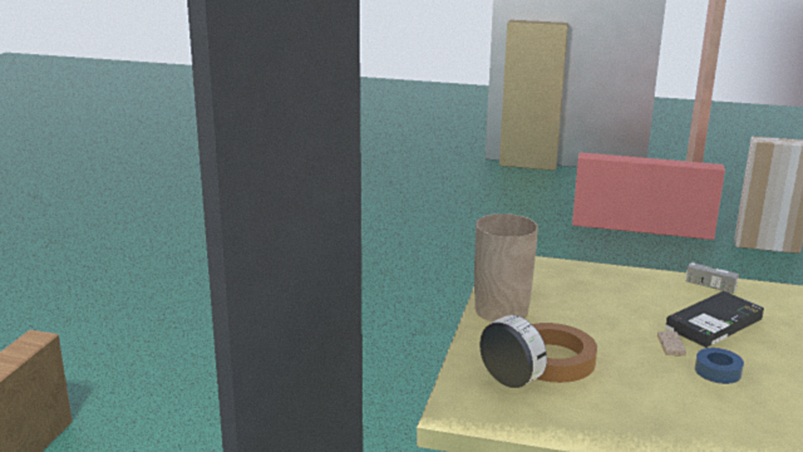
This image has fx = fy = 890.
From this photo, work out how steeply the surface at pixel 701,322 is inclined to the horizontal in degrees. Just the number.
0
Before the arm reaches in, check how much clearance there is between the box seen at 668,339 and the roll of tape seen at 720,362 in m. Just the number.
0.02
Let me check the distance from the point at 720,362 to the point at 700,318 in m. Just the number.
0.09
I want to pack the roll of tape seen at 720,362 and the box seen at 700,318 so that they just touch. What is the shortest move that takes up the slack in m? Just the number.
0.03
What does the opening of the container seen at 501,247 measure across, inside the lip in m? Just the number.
0.08
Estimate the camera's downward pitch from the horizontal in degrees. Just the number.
22
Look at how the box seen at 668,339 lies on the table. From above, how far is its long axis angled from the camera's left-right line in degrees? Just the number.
87
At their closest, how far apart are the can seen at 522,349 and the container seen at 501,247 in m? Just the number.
0.11
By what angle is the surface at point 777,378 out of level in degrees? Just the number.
0
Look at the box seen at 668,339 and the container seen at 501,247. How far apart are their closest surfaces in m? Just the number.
0.18
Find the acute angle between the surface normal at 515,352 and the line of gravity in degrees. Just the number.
90
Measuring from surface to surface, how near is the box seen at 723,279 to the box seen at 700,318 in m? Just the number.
0.04
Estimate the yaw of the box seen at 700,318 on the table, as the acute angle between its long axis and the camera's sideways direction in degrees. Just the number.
38
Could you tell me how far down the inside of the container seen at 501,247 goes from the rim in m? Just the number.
0.13
